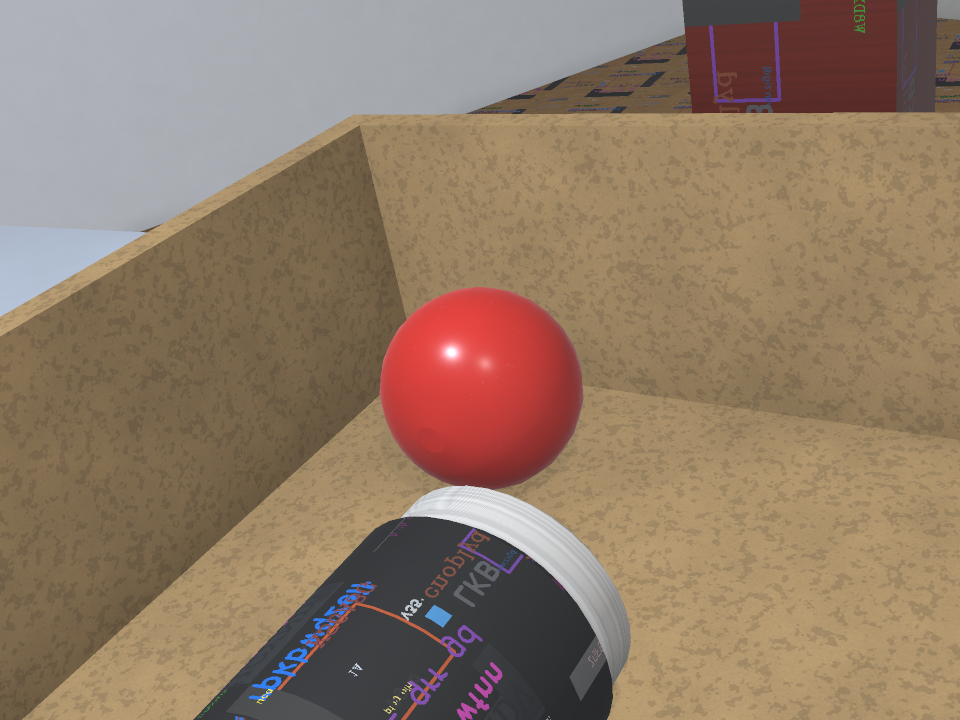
Of the jar at [446, 625] and pixel [446, 208], is the latter farther from the camera? Return a boolean. True
In terms of depth, which comes first from the camera: pixel [664, 214] or pixel [941, 106]? pixel [664, 214]
Report the point-to-point distance between the jar at [446, 625] and pixel [725, 166]. Give it in centimeters. I get 21.1 centimetres.
